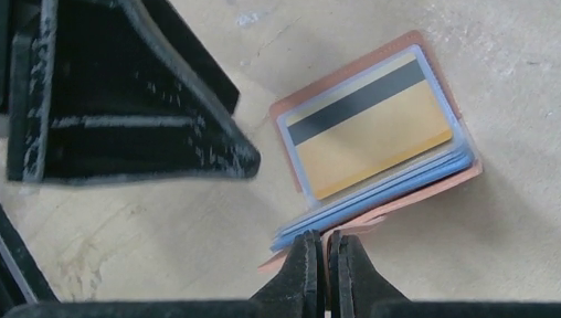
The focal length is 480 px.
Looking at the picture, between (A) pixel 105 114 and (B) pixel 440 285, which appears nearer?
(A) pixel 105 114

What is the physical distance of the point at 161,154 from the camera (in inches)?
7.37

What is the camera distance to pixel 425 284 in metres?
0.245

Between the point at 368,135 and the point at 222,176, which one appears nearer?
the point at 222,176

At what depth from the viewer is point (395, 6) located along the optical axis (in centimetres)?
28.7

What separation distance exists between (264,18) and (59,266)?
24.2 cm

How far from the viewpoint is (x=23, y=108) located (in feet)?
0.517

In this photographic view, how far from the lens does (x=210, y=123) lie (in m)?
0.189

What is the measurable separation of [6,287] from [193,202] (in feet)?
0.607

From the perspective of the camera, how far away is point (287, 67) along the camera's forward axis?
0.318 metres

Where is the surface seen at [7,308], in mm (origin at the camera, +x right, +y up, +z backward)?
(-206, -113, -394)

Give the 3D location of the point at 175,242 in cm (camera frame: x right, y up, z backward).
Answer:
(-6.9, -5.5, -33.4)

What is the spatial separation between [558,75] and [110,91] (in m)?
0.211

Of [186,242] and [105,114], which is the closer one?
[105,114]

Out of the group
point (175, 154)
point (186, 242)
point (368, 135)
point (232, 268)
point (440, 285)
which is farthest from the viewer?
point (186, 242)

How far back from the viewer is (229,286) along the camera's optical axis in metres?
0.305

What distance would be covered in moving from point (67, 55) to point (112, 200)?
22.8cm

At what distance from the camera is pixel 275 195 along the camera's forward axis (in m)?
0.302

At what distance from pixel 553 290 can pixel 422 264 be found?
6.4 centimetres

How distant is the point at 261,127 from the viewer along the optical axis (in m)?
0.318

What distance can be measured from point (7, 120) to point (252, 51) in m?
0.193

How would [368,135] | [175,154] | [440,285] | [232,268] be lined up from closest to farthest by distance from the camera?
[175,154] → [440,285] → [368,135] → [232,268]

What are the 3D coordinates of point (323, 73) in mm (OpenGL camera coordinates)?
(28, 55, -303)
